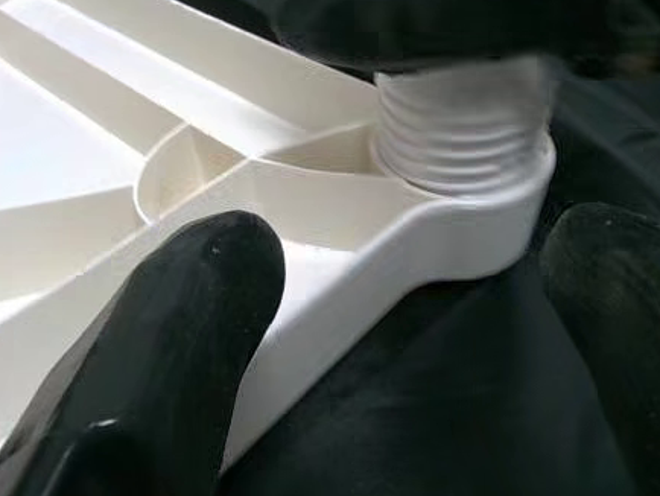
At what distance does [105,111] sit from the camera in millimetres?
226

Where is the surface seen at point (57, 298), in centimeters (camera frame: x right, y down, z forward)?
(-6.0, 1.1, 14.1)

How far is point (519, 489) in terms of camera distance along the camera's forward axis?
14.5 centimetres

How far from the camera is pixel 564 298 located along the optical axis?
90mm

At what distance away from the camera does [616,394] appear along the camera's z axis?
0.075 m

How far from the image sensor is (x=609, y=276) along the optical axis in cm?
7.7

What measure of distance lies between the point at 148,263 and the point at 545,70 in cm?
10.5

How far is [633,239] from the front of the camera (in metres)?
0.076

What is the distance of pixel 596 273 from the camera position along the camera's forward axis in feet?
0.260

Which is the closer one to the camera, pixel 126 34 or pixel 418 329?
pixel 418 329

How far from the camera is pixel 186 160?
189mm

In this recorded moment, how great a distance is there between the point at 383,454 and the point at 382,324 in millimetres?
36

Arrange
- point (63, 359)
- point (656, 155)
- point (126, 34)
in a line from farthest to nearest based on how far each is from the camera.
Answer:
point (126, 34) > point (656, 155) > point (63, 359)

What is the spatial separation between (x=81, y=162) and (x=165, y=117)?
1.67 inches

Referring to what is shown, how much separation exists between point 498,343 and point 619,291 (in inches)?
3.88

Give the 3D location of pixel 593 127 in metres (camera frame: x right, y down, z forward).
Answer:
(0.104, -0.047, 0.233)

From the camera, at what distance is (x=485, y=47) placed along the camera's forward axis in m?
0.106

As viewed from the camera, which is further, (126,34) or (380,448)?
(126,34)

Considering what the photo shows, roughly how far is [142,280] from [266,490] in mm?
91

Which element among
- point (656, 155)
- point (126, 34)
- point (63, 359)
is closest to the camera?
point (63, 359)

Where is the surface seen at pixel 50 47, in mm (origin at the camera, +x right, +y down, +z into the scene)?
(-108, -78, 238)

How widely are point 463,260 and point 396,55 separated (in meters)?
0.079

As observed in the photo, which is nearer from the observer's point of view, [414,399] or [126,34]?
[414,399]
